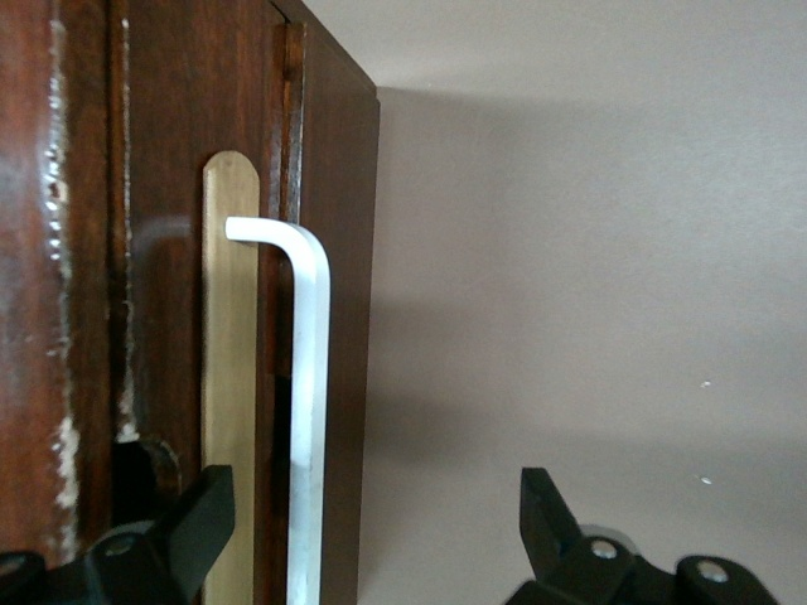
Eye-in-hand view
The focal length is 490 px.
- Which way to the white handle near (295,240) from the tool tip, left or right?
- Left
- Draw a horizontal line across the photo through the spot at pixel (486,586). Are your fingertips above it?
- Yes
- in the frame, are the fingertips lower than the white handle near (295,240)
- Yes
